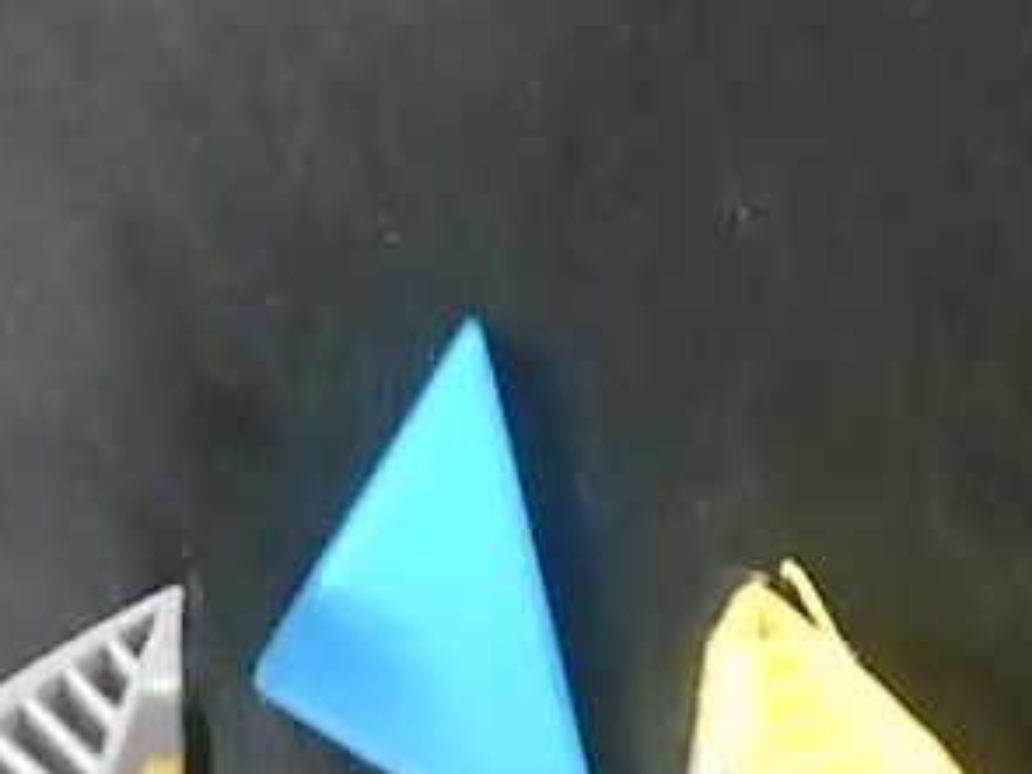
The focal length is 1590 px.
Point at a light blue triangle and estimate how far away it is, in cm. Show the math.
Pixel: (442, 632)
Edges: (252, 680), (552, 609)
Span in the image = √((552 - 252)² + (680 - 609)²) = 308 px
Physical span ≈ 2.5 cm
Depth = focal length · physical span / span in the image = 1590 · 2.5 / 308 = 12.9 cm
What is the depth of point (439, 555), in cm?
12.9
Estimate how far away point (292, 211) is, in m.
0.130
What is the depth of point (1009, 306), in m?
0.128
